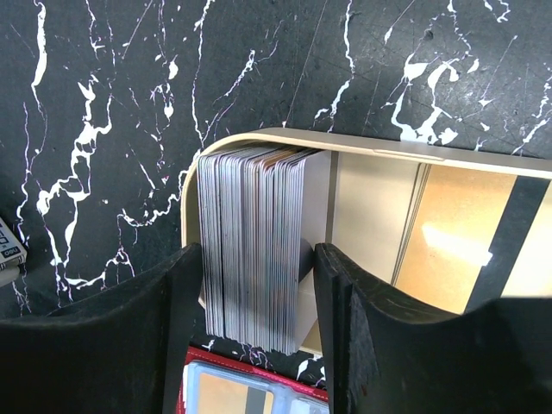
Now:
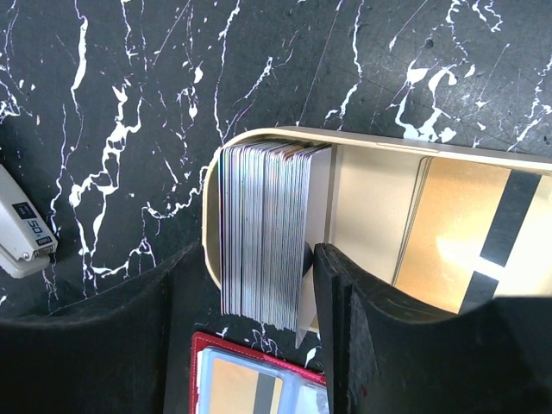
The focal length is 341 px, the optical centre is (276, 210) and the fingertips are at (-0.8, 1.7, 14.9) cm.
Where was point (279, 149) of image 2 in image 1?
[264, 157]
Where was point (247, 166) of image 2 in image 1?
[224, 177]
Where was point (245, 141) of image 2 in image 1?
[225, 148]
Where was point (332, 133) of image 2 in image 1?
[322, 136]
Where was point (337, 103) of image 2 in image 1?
[327, 102]
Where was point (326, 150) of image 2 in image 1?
[317, 154]
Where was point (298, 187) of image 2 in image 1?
[282, 199]
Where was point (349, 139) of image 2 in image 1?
[343, 144]
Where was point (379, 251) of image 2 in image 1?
[378, 253]
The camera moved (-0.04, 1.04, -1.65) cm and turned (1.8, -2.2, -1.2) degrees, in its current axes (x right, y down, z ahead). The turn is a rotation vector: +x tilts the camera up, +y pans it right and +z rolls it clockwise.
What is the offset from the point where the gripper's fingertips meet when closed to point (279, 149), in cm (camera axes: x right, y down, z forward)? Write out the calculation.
Match in image 1: (264, 157)
Lens distortion: small
Corrected for the turn = (264, 157) rotated by (-1.8, 2.2, 1.2) degrees = (278, 168)
Shift in y = 168 - 149 = 19 px
Pixels from centre = 168 - 210 = -42 px
Depth = (focal length · move down - pixels from centre · move ahead) / shift = (341 · 1.04 - (-42) · (-1.65)) / 19 = (354.64 - 69.3) / 19 = 285.34 / 19 = 15.0 cm
Right of the camera = (x - centre x) · depth / focal length = (279 - 276) · 15.0 / 341 = 0.1 cm
Down from the camera = (y - centre y) · depth / focal length = (149 - 210) · 15.0 / 341 = -2.7 cm
From the fingertips = (right, down, depth) - fingertips = (0.1, -2.7, 15.0) - (-0.8, 1.7, 14.9) = (0.9, -4.4, 0.1) cm
Would closing now pinch that exact spot? no
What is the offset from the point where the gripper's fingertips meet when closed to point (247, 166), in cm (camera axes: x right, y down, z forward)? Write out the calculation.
Match in image 1: (224, 177)
Lens distortion: small
Corrected for the turn = (224, 177) rotated by (-1.8, 2.2, 1.2) degrees = (238, 187)
Shift in y = 187 - 166 = 21 px
Pixels from centre = 187 - 210 = -23 px
Depth = (focal length · move down - pixels from centre · move ahead) / shift = (341 · 1.04 - (-23) · (-1.65)) / 21 = (354.64 - 37.95) / 21 = 316.69 / 21 = 15.1 cm
Right of the camera = (x - centre x) · depth / focal length = (247 - 276) · 15.1 / 341 = -1.3 cm
Down from the camera = (y - centre y) · depth / focal length = (166 - 210) · 15.1 / 341 = -1.9 cm
From the fingertips = (right, down, depth) - fingertips = (-1.3, -1.9, 15.1) - (-0.8, 1.7, 14.9) = (-0.5, -3.6, 0.2) cm
Would closing now pinch that exact spot? no
